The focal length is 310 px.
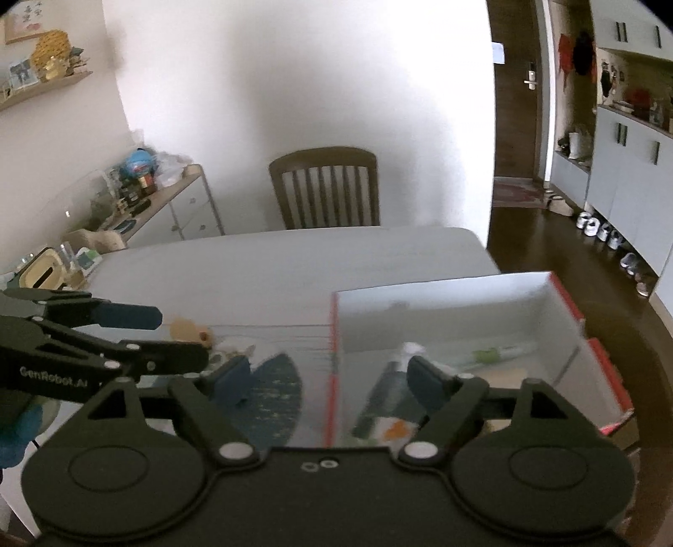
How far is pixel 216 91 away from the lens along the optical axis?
3.460 feet

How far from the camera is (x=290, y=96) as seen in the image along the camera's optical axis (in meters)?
1.062

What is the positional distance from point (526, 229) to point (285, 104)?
1.835 meters

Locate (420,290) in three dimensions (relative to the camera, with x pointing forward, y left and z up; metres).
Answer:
(0.347, -0.102, -0.003)

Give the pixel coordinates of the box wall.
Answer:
(332, 358)

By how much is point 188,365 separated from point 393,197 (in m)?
1.274

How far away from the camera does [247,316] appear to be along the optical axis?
0.507 metres

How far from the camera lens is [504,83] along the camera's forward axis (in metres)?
2.000

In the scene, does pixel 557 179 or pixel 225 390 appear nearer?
pixel 225 390

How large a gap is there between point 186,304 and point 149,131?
115.0 cm

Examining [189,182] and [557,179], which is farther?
[557,179]

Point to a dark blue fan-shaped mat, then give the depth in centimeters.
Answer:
(274, 399), 37.7 centimeters

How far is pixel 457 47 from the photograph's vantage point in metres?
0.837

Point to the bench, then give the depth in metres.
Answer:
[274, 274], 0.587 metres

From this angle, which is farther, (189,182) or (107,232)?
(189,182)

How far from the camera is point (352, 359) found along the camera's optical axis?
40.4 cm

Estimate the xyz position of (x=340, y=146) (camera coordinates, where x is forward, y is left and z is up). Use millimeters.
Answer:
(1173, -41, 570)

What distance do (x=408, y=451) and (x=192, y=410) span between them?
53 mm

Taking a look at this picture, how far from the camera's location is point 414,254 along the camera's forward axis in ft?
1.875

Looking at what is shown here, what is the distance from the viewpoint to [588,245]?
1.668 metres
